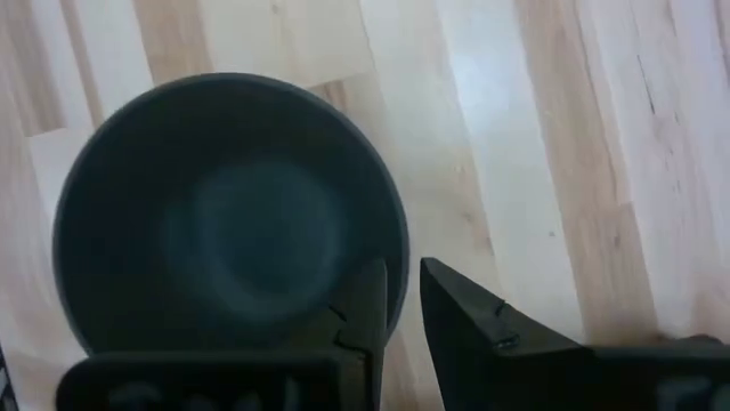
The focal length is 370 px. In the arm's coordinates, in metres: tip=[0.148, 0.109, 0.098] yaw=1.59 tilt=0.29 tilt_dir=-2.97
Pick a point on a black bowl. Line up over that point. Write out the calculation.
Black bowl: at (217, 217)
Spot straight below the gripper: (395, 240)
Gap right in the picture ~ -0.097 m
Gap up in the picture ~ 0.005 m
Picture right, in the arm's axes = (cos(yaw), sin(yaw)) = (cos(1.59), sin(1.59)) = (-0.019, 1.000)
Picture up, in the arm's axes = (-sin(yaw), cos(yaw)) = (-1.000, -0.019)
Move = gap right * picture right + gap up * picture up = -0.097 * (-0.019, 1.000) + 0.005 * (-1.000, -0.019) = (-0.003, -0.097) m
New position = tip + move = (0.148, 0.109) + (-0.003, -0.097) = (0.145, 0.012) m
Distance to move = sqrt((-0.003)**2 + (-0.097)**2) = 0.097 m
Already lined up (within 0.02 m)? 0.097 >= 0.02, so no
